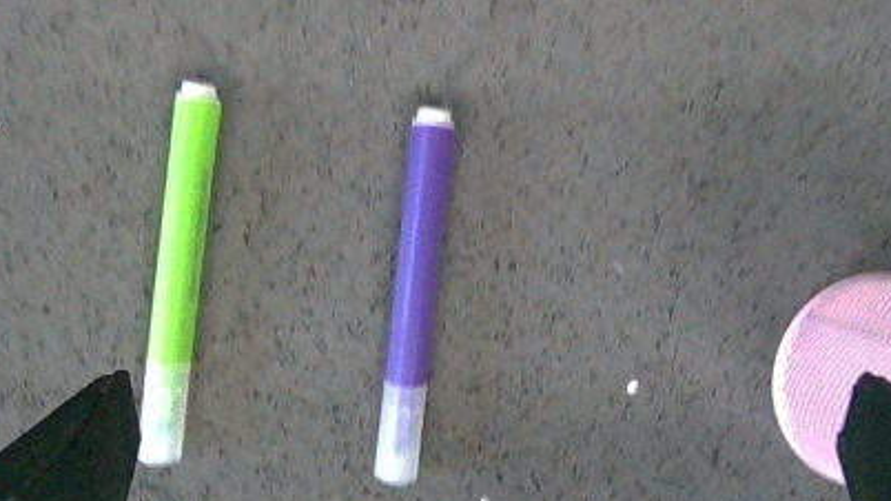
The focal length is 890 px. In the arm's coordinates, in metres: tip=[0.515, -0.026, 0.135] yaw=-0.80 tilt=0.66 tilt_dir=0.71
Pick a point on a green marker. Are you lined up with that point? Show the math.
Green marker: at (196, 100)
Where the gripper would land if lowered straight down: (390, 363)
Error right in the image ≈ -0.068 m
Error up in the image ≈ 0.087 m
Image right, in the arm's axes = (cos(yaw), sin(yaw)) = (cos(-0.80), sin(-0.80)) = (0.697, -0.717)
Image up, in the arm's axes = (-sin(yaw), cos(yaw)) = (0.717, 0.697)
Move = error right · image right + error up · image up = -0.068 · (0.697, -0.717) + 0.087 · (0.717, 0.697) = (0.015, 0.109) m
Goal = tip + move = (0.515, -0.026) + (0.015, 0.109) = (0.530, 0.083) m
Distance to move = √(0.015² + 0.109²) = 0.110 m
Lined up (within 0.02 m)? 0.110 ≥ 0.02, so no
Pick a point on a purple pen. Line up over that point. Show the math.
Purple pen: at (433, 131)
Where the gripper would land if lowered straight down: (390, 363)
Error right in the image ≈ 0.013 m
Error up in the image ≈ 0.079 m
Image right, in the arm's axes = (cos(yaw), sin(yaw)) = (cos(-0.80), sin(-0.80)) = (0.697, -0.717)
Image up, in the arm's axes = (-sin(yaw), cos(yaw)) = (0.717, 0.697)
Move = error right · image right + error up · image up = 0.013 · (0.697, -0.717) + 0.079 · (0.717, 0.697) = (0.066, 0.046) m
Goal = tip + move = (0.515, -0.026) + (0.066, 0.046) = (0.581, 0.020) m
Distance to move = √(0.066² + 0.046²) = 0.080 m
Lined up before the move (within 0.02 m)? 0.080 ≥ 0.02, so no
